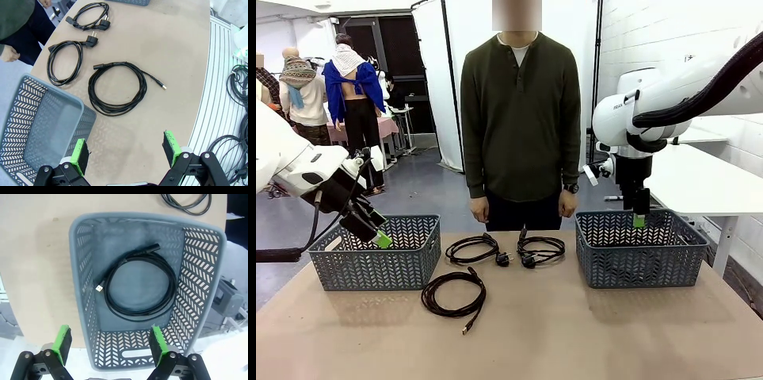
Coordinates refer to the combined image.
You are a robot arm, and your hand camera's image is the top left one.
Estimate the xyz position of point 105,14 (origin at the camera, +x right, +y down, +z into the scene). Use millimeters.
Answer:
(-67, -301, 462)

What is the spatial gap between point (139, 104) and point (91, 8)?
444mm

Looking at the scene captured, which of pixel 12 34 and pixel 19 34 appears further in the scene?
pixel 19 34

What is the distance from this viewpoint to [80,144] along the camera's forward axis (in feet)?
0.388

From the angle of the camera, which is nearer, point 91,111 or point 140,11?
point 91,111

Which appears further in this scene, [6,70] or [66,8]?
[6,70]

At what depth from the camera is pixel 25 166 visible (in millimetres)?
346

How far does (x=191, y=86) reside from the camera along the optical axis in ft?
1.277

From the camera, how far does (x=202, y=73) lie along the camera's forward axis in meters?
0.396

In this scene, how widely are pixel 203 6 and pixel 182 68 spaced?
358 mm

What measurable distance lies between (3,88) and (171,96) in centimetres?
214.3

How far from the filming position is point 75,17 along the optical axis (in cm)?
48.6

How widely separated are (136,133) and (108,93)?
138 mm

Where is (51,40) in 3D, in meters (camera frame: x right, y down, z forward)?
(-0.289, -0.216, 0.481)

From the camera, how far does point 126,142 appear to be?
1.216ft

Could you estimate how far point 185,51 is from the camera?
1.370ft

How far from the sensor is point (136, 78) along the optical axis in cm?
41.0
